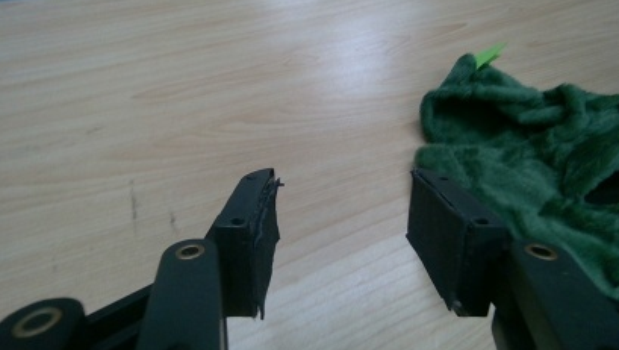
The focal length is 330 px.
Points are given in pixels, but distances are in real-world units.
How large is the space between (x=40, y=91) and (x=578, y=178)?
1.249ft

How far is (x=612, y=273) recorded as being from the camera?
6.87 inches

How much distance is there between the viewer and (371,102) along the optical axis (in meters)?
0.265

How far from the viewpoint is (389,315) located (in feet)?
0.562

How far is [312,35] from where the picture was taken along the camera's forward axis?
314 millimetres

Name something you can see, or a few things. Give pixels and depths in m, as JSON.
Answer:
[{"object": "cloth", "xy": [541, 146], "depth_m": 0.218}]

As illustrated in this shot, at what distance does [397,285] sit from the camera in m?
0.180

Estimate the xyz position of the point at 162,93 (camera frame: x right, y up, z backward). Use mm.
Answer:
(-116, 65, -259)

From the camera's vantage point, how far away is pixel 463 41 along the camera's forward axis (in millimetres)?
321

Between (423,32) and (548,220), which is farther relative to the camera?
(423,32)

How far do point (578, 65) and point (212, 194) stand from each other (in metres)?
0.350

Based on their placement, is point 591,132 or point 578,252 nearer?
point 578,252

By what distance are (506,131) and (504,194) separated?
67 millimetres

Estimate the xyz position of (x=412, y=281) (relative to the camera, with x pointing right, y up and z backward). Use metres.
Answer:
(0.057, -0.059, -0.182)

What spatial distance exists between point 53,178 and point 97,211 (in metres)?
0.043

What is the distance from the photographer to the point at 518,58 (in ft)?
1.018

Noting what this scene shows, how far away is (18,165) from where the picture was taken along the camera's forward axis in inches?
8.39

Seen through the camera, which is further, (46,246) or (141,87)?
(141,87)
